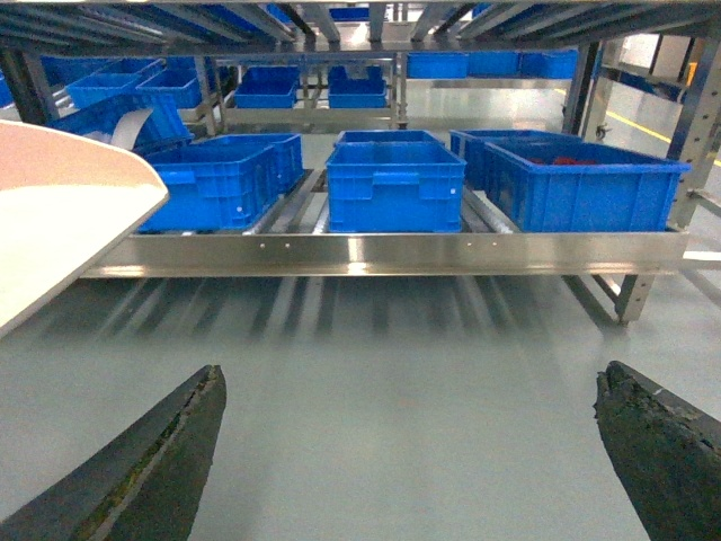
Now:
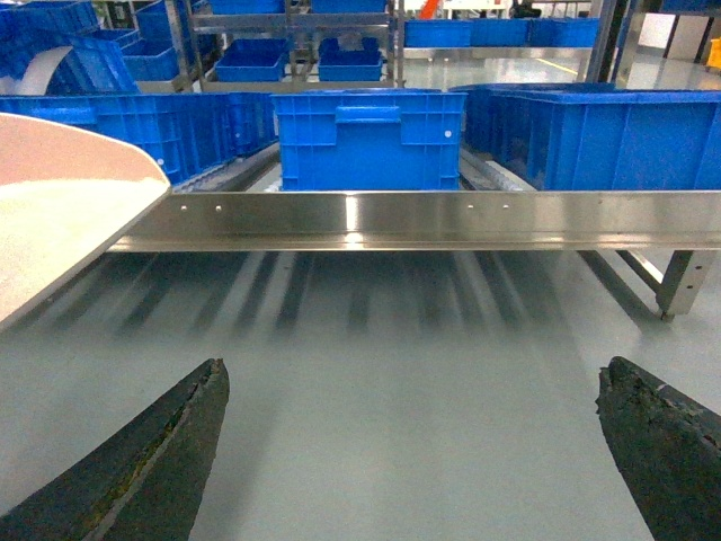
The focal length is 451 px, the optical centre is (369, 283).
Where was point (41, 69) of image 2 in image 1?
[128, 128]
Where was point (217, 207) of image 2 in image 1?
[287, 245]
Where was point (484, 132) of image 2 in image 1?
[480, 174]
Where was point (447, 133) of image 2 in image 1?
[452, 191]
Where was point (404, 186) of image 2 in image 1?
[421, 228]
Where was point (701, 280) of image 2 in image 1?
[646, 294]
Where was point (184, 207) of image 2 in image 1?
[262, 245]
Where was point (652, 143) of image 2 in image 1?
[599, 199]
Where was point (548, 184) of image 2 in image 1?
[524, 227]
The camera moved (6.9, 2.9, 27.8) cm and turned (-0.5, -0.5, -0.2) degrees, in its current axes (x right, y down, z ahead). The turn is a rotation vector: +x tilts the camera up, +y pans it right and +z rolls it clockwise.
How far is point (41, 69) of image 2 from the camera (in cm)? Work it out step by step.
In image 1: (128, 128)
Lens distortion: small
Without the rotation = (128, 128) rotated by (0.5, 0.5, 0.2) degrees = (133, 123)
Disparity in x = 133 - 41 = 92 px
Pixels from centre = 133 - 369 = -236 px
Depth = (focal length · move right - pixels from centre · move ahead) / disparity = (451 · 6.9 - (-236) · 27.8) / 92 = (3111.9 - (-6560.8)) / 92 = 9672.7 / 92 = 105.1 cm
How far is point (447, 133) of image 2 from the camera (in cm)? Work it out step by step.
In image 1: (452, 191)
Lens distortion: small
Without the rotation = (452, 191) rotated by (0.5, 0.5, 0.2) degrees = (457, 187)
Disparity in y = 187 - 133 = 54 px
Pixels from centre = 187 - 283 = -96 px
Depth = (focal length · move down - pixels from centre · move ahead) / disparity = (451 · 2.9 - (-96) · 27.8) / 54 = (1307.9 - (-2668.8)) / 54 = 3976.7 / 54 = 73.6 cm
